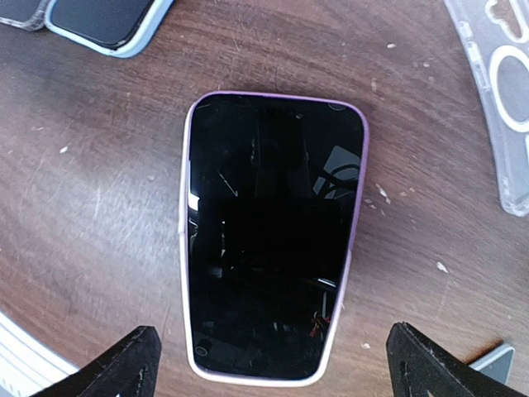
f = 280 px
(1) In the approach direction, what's the distance between the fingertips and the phone located at (x=274, y=163)? Measure in centimeters.
Solution: 4.6
(2) wrist view, how much up or down to line the jaws with the phone located at (x=274, y=163)? Measure in centimeters.
Solution: up by 5.4
